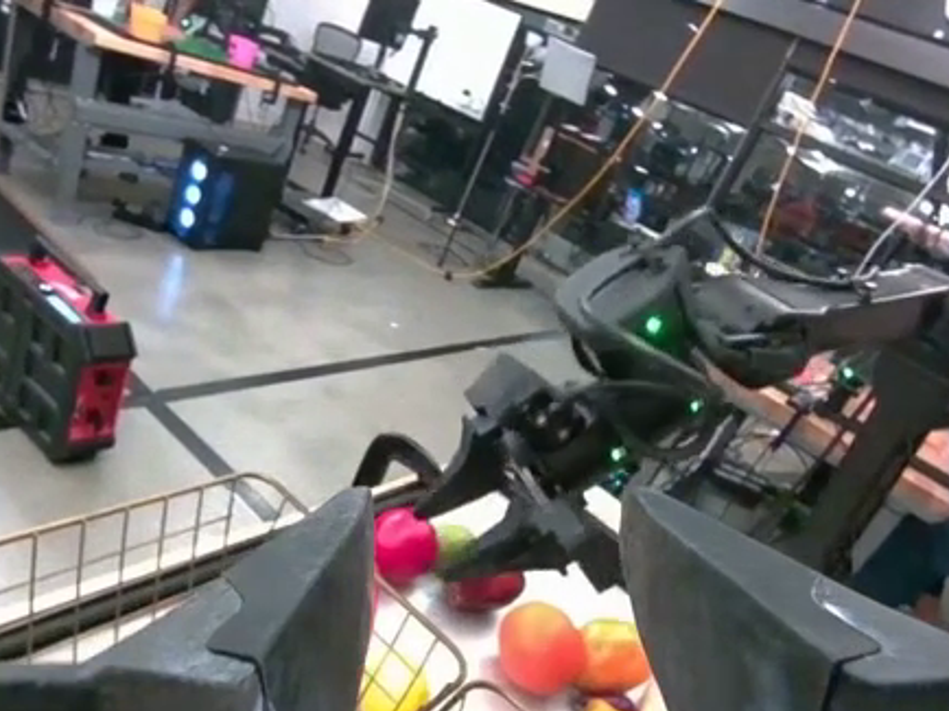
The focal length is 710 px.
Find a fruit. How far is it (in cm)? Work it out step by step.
Pixel: (541, 637)
Endpoints: (542, 602), (542, 694)
Size in pixels = 694 - 602 = 92 px
Real size: about 7.7 cm
Distance from the camera = focal length * real size / size in pixels = 710 * 7.7 / 92 = 59.4 cm
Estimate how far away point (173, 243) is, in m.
3.469
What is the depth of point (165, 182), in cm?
353.6
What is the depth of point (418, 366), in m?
3.352
